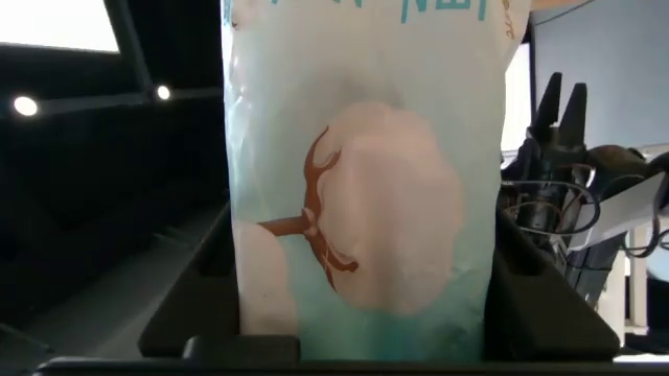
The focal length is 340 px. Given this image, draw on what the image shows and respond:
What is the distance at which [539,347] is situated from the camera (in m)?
0.065

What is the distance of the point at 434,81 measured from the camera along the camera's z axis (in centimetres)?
7.0

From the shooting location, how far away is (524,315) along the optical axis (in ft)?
0.233

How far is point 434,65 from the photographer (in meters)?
0.070

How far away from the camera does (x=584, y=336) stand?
0.066 meters

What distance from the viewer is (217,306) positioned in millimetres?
76
